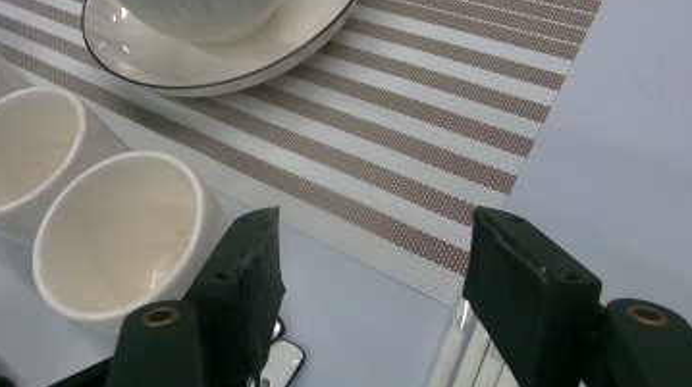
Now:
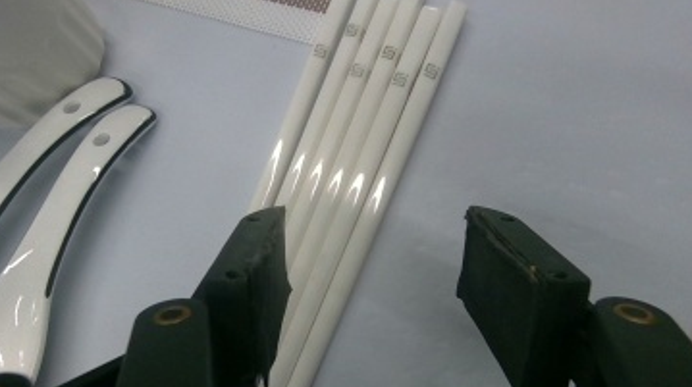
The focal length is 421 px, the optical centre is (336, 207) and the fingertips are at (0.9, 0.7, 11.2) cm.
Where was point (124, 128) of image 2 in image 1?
[282, 374]
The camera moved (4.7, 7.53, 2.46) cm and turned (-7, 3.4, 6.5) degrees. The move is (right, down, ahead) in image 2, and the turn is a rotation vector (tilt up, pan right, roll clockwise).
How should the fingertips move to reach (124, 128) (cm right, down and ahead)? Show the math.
Match in image 1: (282, 374)
Lens distortion: small
Without the rotation = (282, 374) rotated by (7, -3.4, -6.5) degrees = (275, 324)
Disparity in y = 324 − 128 = 196 px
Pixels from centre = 324 − 207 = 117 px
Depth = (focal length × move down − pixels from centre × move ahead) / disparity = (421 × 7.53 − 117 × 2.46) / 196 = (3170.13 − 287.82) / 196 = 2882.31 / 196 = 14.7 cm
Right of the camera = (x − centre x) × depth / focal length = (124 − 336) × 14.7 / 421 = -7.4 cm
Down from the camera = (y − centre y) × depth / focal length = (128 − 207) × 14.7 / 421 = -2.8 cm
From the fingertips = (right, down, depth) − fingertips = (-7.4, -2.8, 14.7) − (0.9, 0.7, 11.2) = (-8.3, -3.5, 3.5) cm
Between the fingers? no
